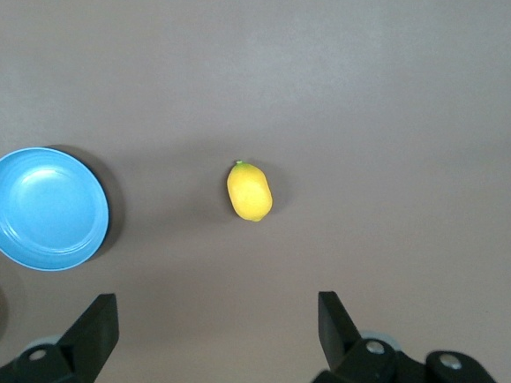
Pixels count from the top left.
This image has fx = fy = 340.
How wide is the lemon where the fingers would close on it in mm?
57
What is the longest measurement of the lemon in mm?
93
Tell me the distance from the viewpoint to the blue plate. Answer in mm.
532
